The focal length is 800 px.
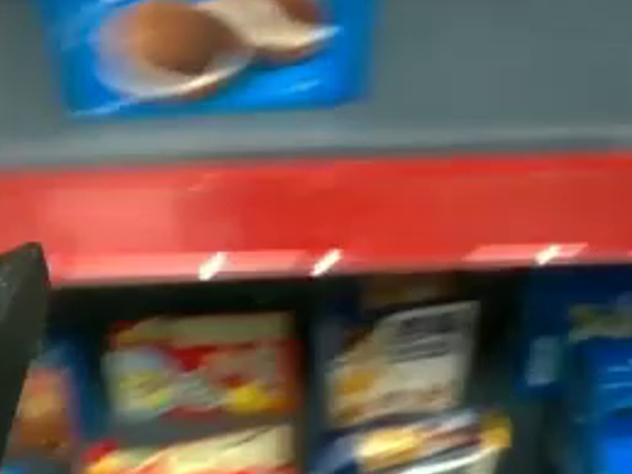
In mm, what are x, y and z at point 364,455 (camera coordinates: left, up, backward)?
(-28, -129, -457)

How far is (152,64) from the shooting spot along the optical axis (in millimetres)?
283

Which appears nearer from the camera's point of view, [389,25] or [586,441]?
[389,25]

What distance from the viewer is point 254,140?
283 millimetres

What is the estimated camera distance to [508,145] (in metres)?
0.29

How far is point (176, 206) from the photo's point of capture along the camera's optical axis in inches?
11.08

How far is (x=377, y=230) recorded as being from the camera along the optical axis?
293 millimetres

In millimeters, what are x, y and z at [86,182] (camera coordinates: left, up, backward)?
(80, 18, -276)

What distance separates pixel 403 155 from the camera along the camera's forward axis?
0.28 meters

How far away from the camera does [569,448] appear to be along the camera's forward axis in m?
0.54

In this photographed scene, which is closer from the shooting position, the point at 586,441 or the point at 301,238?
the point at 301,238

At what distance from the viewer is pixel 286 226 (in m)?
0.29

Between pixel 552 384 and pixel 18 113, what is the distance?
481 mm

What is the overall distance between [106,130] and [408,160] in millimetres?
108

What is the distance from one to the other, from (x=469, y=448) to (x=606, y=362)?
0.468ft

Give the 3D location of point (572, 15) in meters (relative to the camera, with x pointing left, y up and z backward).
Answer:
(-0.110, 0.094, -0.357)

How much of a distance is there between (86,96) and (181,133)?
3.7 centimetres

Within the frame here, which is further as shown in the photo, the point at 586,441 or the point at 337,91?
the point at 586,441

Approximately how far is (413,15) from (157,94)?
0.13m

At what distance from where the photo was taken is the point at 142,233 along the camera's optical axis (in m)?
0.28
